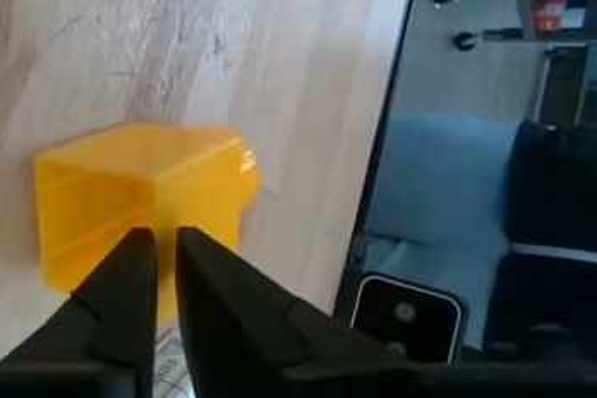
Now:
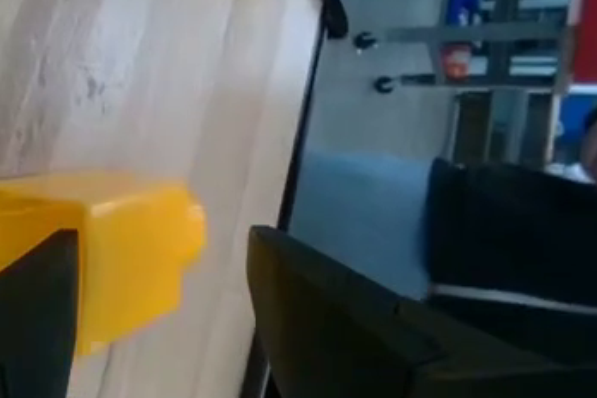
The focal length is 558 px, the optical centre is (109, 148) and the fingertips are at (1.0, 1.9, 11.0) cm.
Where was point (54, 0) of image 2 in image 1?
out of view
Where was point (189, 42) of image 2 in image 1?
[295, 3]
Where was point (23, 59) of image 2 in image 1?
[167, 20]
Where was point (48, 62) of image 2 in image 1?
[185, 22]
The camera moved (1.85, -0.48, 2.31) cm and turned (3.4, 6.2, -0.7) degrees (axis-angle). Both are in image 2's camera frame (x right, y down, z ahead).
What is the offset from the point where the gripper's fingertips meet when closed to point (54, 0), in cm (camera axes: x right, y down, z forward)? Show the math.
Match in image 1: out of view, so can't triangulate
Depth ≈ 12.7 cm
Right of the camera = (x - centre x) · depth / focal length = (54 - 109) · 12.7 / 558 = -1.3 cm
Down from the camera = (y - centre y) · depth / focal length = (0 - 148) · 12.7 / 558 = -3.4 cm
Offset = (right, down, depth) - fingertips = (-1.3, -3.4, 12.7) - (1.0, 1.9, 11.0) = (-2.3, -5.3, 1.7) cm
Between the fingers? no
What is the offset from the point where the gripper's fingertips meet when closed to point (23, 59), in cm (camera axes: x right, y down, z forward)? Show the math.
Match in image 1: (167, 20)
Lens distortion: small
Corrected for the turn = (167, 20) rotated by (-3.4, -6.2, 0.7) degrees = (107, 55)
Parallax in x = 107 - 23 = 84 px
Pixels from centre = 107 - 109 = -2 px
Depth = (focal length · move right - pixels from centre · move ahead) / parallax = (558 · 1.85 - (-2) · 2.31) / 84 = (1032.3 - (-4.62)) / 84 = 1036.92 / 84 = 12.3 cm
Right of the camera = (x - centre x) · depth / focal length = (23 - 109) · 12.3 / 558 = -1.9 cm
Down from the camera = (y - centre y) · depth / focal length = (59 - 148) · 12.3 / 558 = -2.0 cm
Offset = (right, down, depth) - fingertips = (-1.9, -2.0, 12.3) - (1.0, 1.9, 11.0) = (-2.9, -3.9, 1.3) cm
Between the fingers? no
